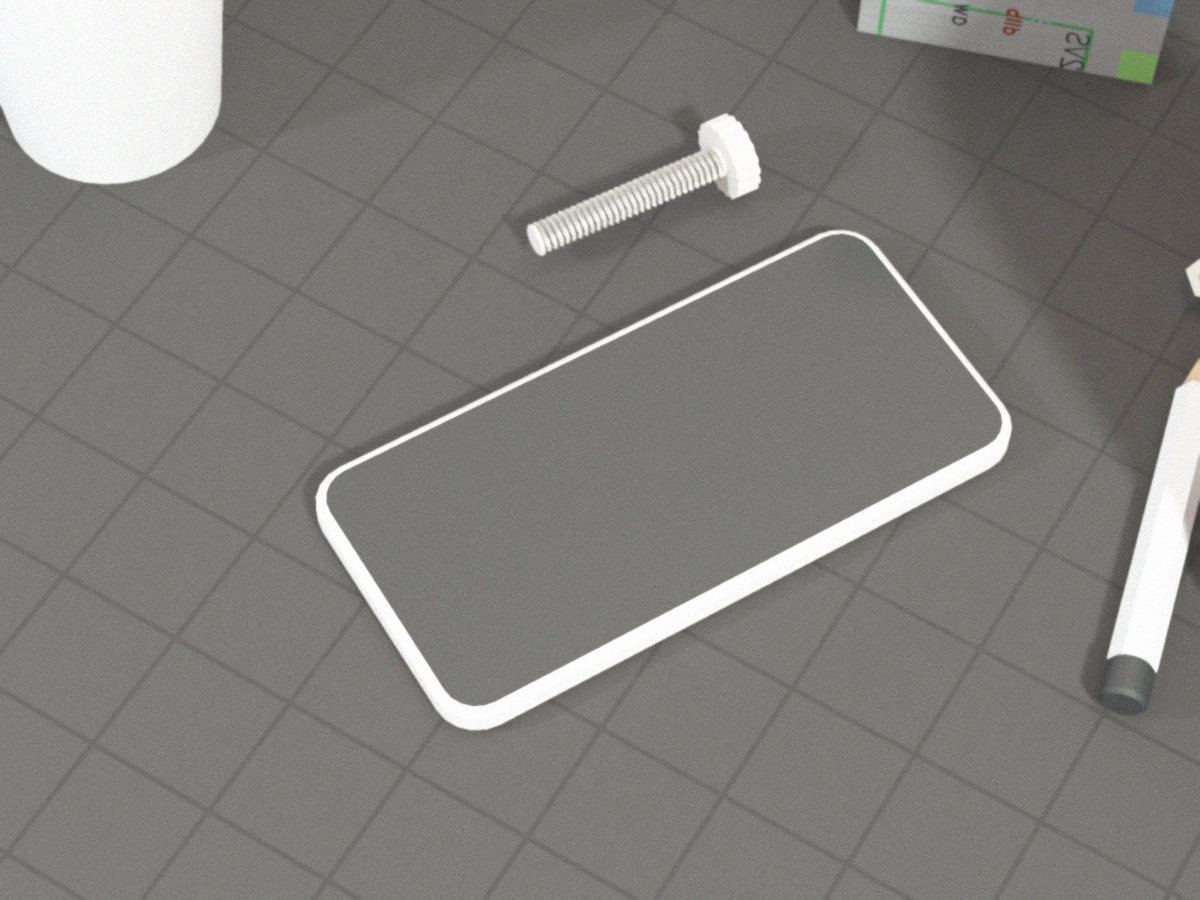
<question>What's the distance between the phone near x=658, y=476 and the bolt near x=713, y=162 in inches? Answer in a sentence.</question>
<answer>The vector from the phone near x=658, y=476 to the bolt near x=713, y=162 has a length of 3.4 in.</answer>
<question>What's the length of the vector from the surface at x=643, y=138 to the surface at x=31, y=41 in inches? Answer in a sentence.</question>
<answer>A straight line from the surface at x=643, y=138 to the surface at x=31, y=41 would be 5.9 in long.</answer>
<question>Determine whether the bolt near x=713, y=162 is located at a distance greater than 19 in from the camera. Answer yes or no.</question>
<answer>yes</answer>
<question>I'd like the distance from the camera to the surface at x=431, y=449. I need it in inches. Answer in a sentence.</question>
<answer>Seen from the camera, the surface at x=431, y=449 lies at a depth of 26.2 in.</answer>
